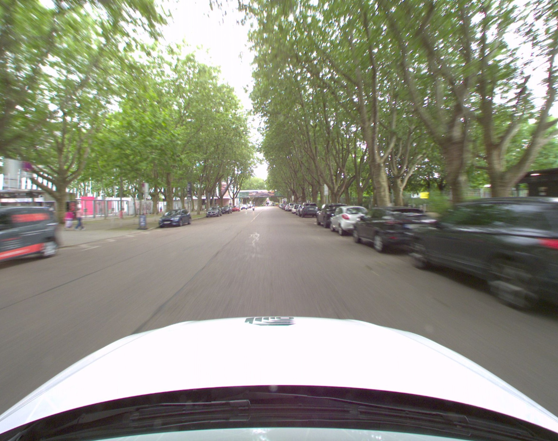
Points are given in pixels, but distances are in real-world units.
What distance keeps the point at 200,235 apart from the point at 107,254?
19.2 ft

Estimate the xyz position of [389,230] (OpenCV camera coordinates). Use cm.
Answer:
(336, 29, 945)

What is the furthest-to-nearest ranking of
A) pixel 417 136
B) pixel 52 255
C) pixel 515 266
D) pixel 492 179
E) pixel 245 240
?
pixel 417 136 > pixel 492 179 > pixel 245 240 > pixel 52 255 > pixel 515 266

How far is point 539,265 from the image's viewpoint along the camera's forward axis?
13.8 ft

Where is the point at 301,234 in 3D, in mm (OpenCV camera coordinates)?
(1134, 705, 16092)

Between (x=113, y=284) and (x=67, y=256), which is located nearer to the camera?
(x=113, y=284)

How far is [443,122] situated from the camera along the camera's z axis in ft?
38.4

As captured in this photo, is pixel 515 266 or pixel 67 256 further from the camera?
pixel 67 256

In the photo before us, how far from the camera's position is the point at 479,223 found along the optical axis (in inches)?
223

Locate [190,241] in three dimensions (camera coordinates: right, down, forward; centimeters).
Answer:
(-399, 89, 1324)

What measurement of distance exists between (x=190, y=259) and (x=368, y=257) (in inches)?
207

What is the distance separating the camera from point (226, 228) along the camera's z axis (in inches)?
794

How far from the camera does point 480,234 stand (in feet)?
17.5

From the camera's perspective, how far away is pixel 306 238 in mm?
14250

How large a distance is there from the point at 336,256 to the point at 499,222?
14.8 feet

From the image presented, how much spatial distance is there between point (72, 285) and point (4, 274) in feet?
10.1

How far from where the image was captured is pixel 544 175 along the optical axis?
23.7 metres

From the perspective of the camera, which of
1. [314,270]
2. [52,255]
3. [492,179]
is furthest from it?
[492,179]

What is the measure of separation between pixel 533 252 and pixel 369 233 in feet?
21.6

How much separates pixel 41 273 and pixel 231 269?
4.84m

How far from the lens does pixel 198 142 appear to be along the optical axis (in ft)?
106

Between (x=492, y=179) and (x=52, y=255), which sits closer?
(x=52, y=255)

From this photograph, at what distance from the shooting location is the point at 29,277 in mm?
7025
